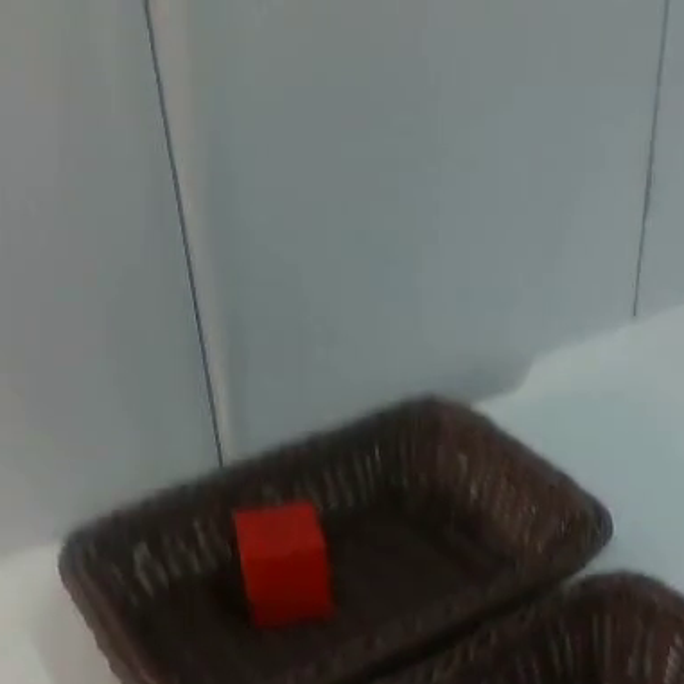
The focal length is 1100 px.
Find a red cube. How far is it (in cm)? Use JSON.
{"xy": [279, 539], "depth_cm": 64.1}
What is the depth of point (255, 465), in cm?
70.3
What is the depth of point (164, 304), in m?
0.716
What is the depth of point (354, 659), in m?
0.559
